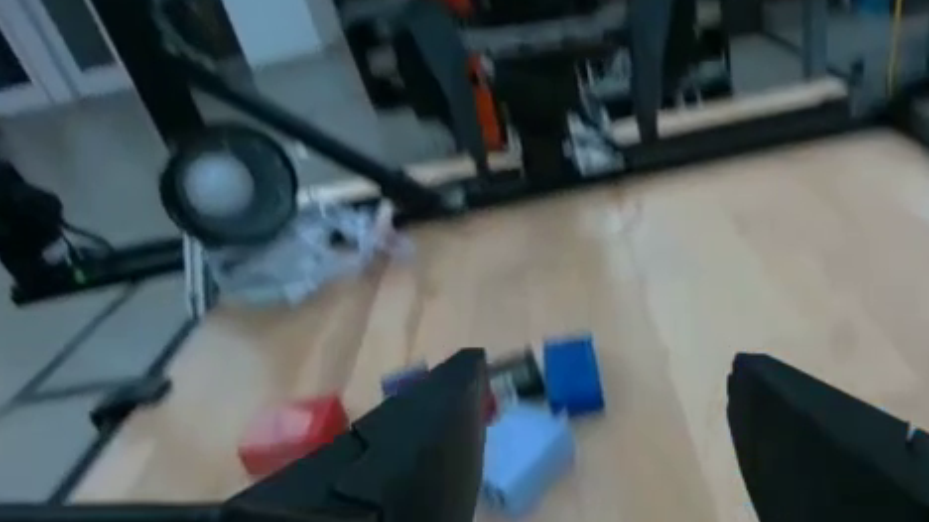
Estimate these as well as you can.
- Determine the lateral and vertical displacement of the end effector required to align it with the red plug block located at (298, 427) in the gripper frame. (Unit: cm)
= 16.8 to the left, 18.9 down
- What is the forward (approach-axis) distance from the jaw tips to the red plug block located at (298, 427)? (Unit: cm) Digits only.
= 25.1
